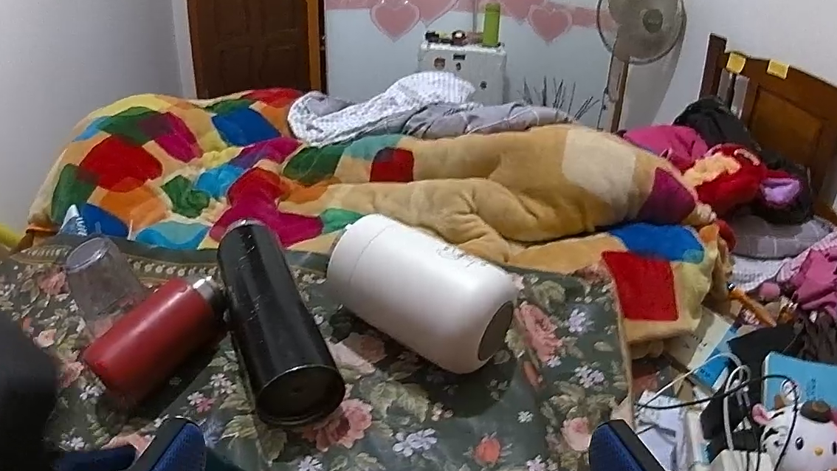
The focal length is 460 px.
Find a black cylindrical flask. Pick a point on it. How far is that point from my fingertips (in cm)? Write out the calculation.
Where the fingertips would meet: pixel (397, 422), depth ≈ 12.9 cm
Black cylindrical flask: pixel (278, 326), depth ≈ 29.5 cm
Ahead = object depth − fingertip depth = 29.5 − 12.9 = 16.6 cm
Right of the fingertips ≈ -7.7 cm
Down from the fingertips ≈ -1.7 cm
Total distance = √(ahead² + right² + down²) = √(16.6² + (-7.7)² + (-1.7)²) = 18.4 cm
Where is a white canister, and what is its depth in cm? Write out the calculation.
Position in the image: (422, 304)
Opposite edges: (395, 341), (442, 241)
Apparent size = √((442 − 395)² + (341 − 241)²) = 110 px
True size ≈ 7.8 cm
Distance from the camera = focal length × true size / apparent size = 460 × 7.8 / 110 = 32.6 cm
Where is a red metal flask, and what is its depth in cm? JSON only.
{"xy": [149, 337], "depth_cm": 29.8}
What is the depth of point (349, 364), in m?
0.345
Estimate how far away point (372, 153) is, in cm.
80.2
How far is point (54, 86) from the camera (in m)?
1.317
